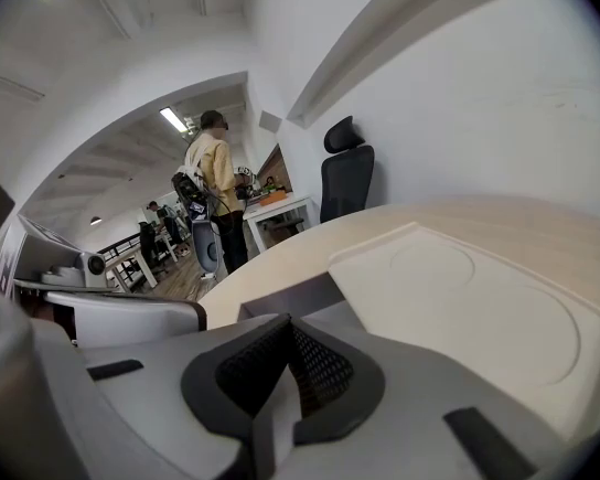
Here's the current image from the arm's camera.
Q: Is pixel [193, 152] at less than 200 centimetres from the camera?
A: yes
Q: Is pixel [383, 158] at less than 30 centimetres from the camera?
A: no
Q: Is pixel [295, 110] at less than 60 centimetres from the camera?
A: no
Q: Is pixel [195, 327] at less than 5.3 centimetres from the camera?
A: no
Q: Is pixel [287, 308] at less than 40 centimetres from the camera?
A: yes
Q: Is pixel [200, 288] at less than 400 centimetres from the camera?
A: yes
